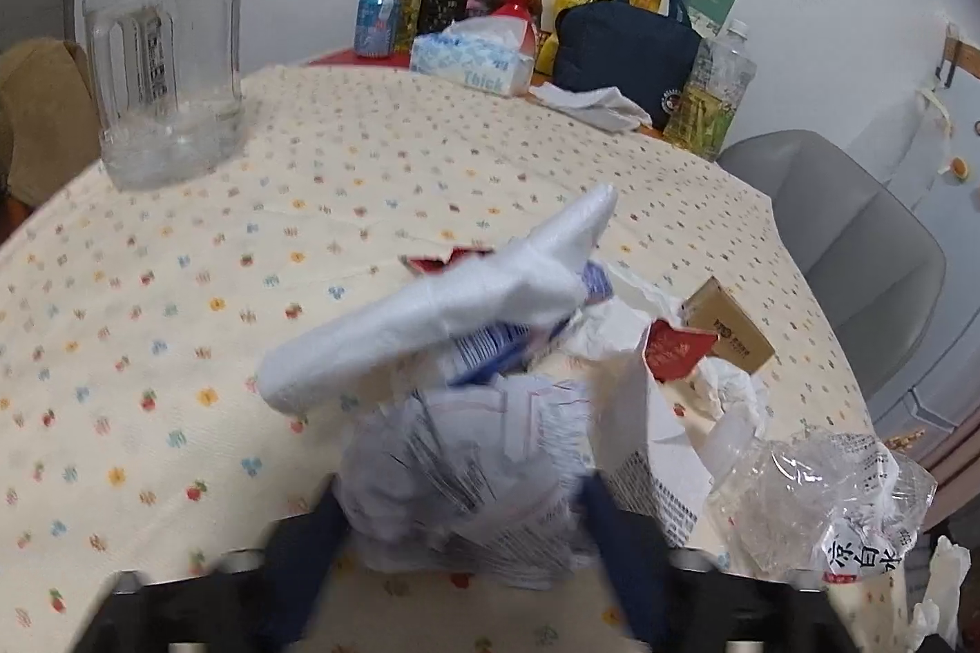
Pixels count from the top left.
**Question:** If the red torn packet @ <675, 349> were packed so it is in the same image column as the crumpled printed wrapper, would that mean pushing it left?
**Answer:** Yes

**Question:** After exchanging the positions of the red torn packet @ <675, 349> and the crumpled printed wrapper, would the camera see the crumpled printed wrapper as the more distant of the two?
**Answer:** Yes

**Question:** Compared with the spot now at the image centre, does the red torn packet @ <675, 349> slip out of the picture earlier or later when the camera turns left?
**Answer:** Earlier

**Question:** Moving straight from the camera at a steady speed, which of the red torn packet @ <675, 349> or the crumpled printed wrapper would be reached later?
**Answer:** The red torn packet

**Question:** If fog creeps into the image from the bottom edge, which of the red torn packet @ <675, 349> or the crumpled printed wrapper is swallowed first?
**Answer:** The crumpled printed wrapper

**Question:** If the small cardboard box @ <730, 328> were nudged toward the picture's centre line, which way would it travel, left or right?
**Answer:** Left

